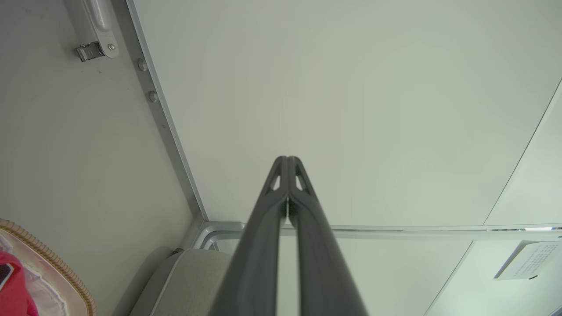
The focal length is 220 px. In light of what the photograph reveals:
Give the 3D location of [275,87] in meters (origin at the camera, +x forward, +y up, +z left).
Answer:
(0.607, 0.178, 0.017)

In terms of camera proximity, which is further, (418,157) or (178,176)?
(178,176)

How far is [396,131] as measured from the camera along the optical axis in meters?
0.626

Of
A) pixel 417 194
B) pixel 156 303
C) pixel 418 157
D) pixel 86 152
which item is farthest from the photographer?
pixel 417 194

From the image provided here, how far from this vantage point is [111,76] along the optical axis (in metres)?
0.553

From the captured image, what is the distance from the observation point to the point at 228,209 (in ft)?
2.958

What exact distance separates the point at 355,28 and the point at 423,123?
32.6cm

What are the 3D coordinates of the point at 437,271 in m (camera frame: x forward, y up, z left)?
(0.948, -0.555, -0.709)

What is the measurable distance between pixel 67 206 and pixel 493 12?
102.7 cm

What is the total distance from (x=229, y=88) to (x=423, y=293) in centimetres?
134.2

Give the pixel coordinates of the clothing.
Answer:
(13, 290)

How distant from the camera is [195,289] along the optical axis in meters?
0.579

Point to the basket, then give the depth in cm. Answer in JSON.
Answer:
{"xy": [53, 266], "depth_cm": 29.7}

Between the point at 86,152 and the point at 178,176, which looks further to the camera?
the point at 178,176

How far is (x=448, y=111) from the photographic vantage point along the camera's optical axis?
57.3 cm

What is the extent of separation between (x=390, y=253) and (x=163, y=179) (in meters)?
0.968

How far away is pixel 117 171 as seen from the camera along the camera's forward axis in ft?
1.892

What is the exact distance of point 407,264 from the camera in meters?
0.939

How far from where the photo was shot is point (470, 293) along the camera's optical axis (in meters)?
1.030
